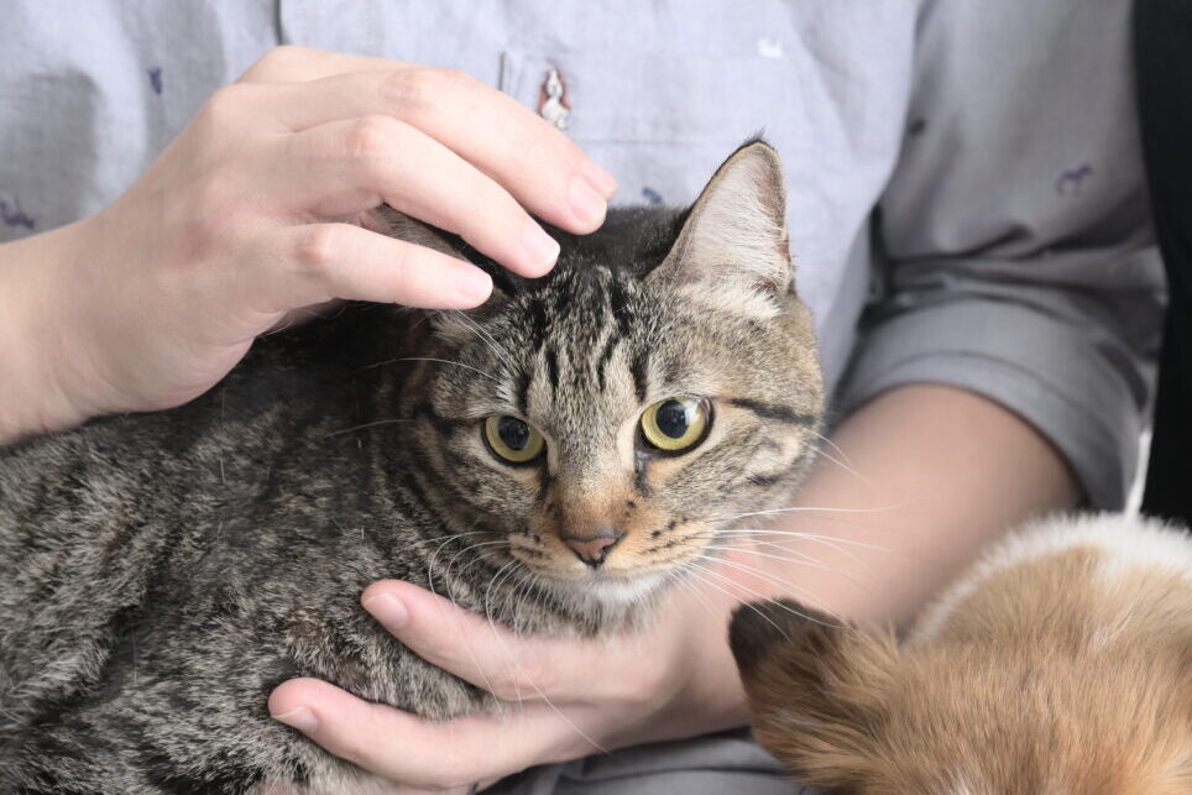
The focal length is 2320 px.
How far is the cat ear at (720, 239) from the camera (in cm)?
62.2
